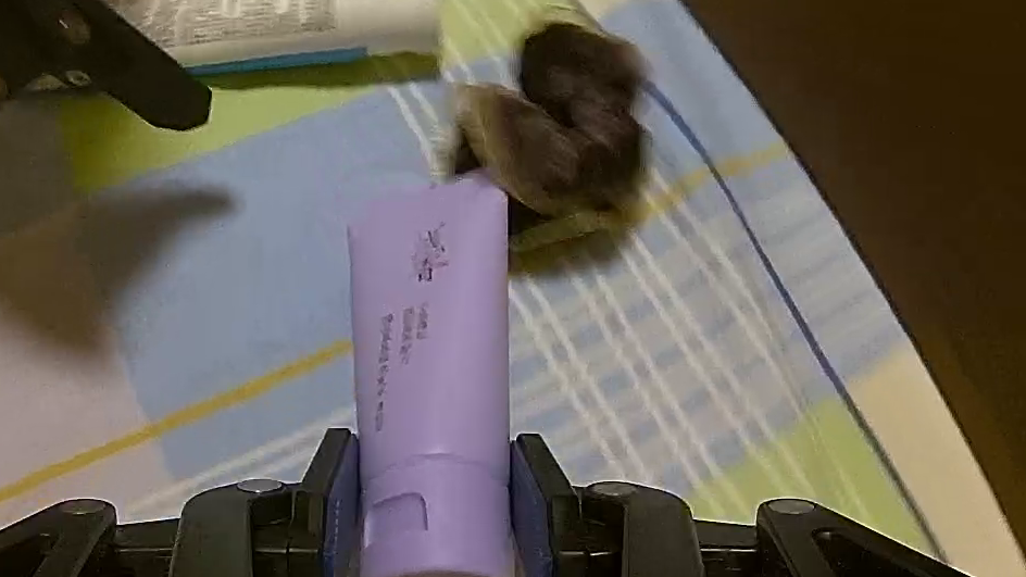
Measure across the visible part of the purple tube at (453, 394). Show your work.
Physical size ≈ 2.5 cm
Opposite edges: (355, 396), (509, 394)
Apparent size = √((509 − 355)² + (396 − 394)²) = 154 px
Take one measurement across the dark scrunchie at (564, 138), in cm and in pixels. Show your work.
Physical size ≈ 5.3 cm
Opposite edges: (445, 162), (640, 99)
Apparent size = √((640 − 445)² + (162 − 99)²) = 205 px
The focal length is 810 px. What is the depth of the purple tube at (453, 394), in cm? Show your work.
Distance from the camera = focal length × physical size ÷ apparent size = 810 × 2.5 ÷ 154 = 13.1 cm
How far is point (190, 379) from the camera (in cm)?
18.1
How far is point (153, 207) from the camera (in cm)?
20.1
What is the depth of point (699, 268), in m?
0.209
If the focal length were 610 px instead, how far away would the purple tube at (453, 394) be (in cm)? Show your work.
Distance from the camera = focal length × physical size ÷ apparent size = 610 × 2.5 ÷ 154 = 9.9 cm
